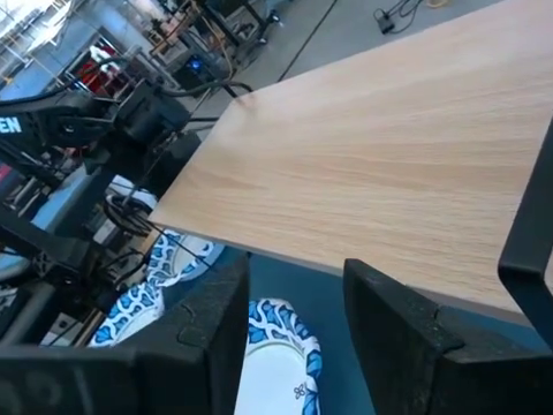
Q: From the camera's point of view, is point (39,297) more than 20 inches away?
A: yes
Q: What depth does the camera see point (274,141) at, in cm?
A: Looks like 34.2 centimeters.
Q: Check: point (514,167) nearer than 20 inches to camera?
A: yes
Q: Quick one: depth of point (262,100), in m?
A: Looks like 0.436 meters.
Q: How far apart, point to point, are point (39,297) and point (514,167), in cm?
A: roughly 101.7 centimeters
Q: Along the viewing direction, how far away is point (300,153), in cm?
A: Somewhere near 29.5 centimeters.
